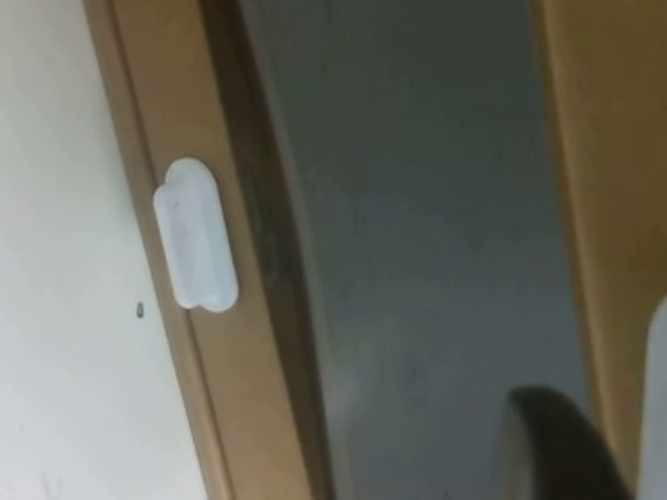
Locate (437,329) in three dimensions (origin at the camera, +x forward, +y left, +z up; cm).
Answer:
(25.7, -2.4, -1.9)

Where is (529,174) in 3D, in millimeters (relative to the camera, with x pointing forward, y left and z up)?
(230, -40, 16)

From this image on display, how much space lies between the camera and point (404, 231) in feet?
0.833

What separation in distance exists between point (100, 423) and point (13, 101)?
81 mm

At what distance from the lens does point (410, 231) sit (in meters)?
0.253

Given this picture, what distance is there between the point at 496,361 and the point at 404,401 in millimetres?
29

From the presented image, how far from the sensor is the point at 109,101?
0.273 meters

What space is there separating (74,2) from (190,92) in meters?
0.037

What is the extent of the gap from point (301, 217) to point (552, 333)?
6.8cm

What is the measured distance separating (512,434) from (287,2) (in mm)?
161

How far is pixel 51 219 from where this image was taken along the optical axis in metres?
0.253

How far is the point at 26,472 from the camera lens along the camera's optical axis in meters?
0.240

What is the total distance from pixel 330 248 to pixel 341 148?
0.026 metres

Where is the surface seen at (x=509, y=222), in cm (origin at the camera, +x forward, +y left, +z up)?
(23.7, -3.7, 0.6)

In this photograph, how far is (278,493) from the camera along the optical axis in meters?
0.289

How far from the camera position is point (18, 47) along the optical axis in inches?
9.70

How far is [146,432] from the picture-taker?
28.0cm

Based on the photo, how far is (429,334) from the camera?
0.259 metres
